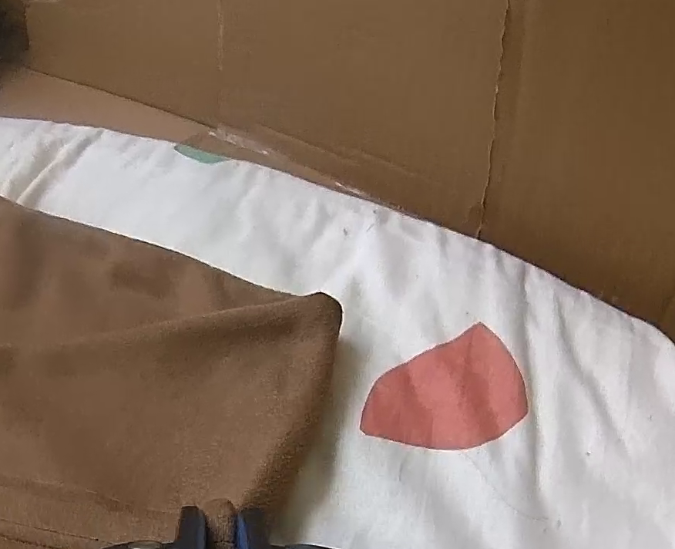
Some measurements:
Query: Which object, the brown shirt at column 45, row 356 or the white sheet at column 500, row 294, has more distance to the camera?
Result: white sheet
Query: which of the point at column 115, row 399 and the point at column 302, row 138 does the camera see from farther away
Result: point at column 302, row 138
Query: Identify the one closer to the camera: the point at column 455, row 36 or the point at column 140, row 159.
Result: point at column 455, row 36
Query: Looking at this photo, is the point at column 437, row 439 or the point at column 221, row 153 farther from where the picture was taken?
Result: point at column 221, row 153
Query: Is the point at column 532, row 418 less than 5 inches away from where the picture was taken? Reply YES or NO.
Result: NO.
